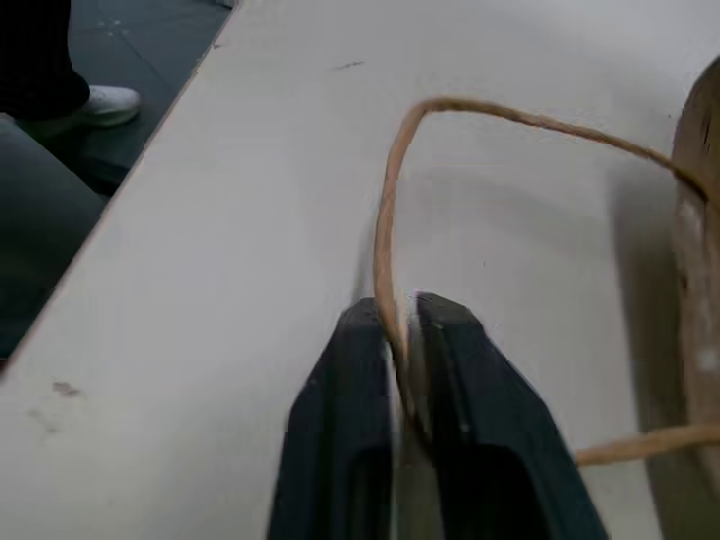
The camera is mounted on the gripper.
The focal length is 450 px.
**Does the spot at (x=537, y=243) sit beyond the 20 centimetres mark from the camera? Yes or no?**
No.

